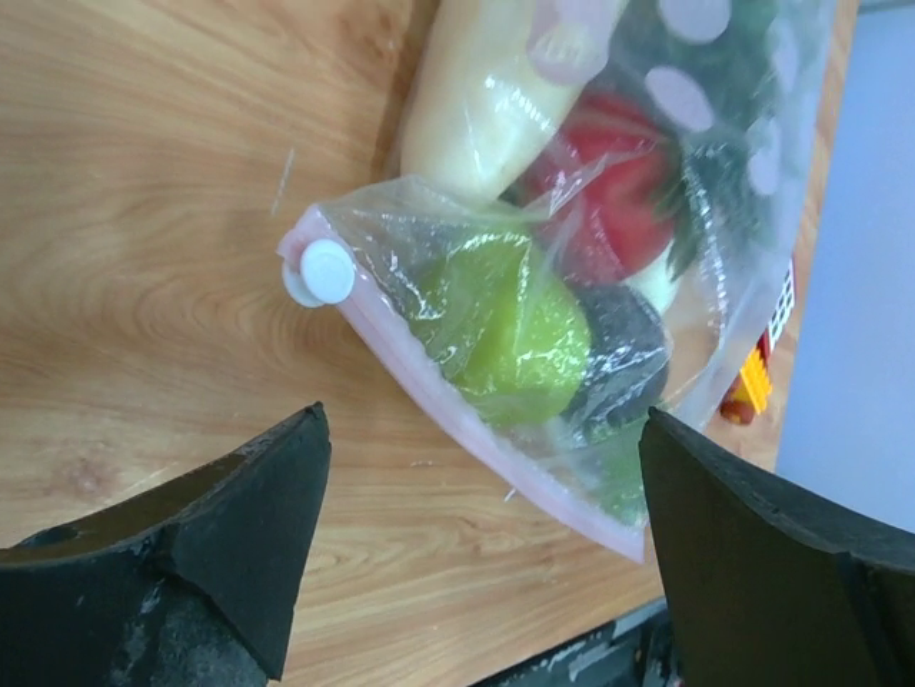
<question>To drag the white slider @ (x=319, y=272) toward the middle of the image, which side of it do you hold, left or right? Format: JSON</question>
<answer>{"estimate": "right"}</answer>
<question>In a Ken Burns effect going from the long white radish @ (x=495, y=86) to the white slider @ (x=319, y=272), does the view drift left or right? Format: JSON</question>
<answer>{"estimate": "left"}</answer>
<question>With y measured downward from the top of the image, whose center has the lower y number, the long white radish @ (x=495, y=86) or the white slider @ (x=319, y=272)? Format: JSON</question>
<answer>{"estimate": "the long white radish"}</answer>
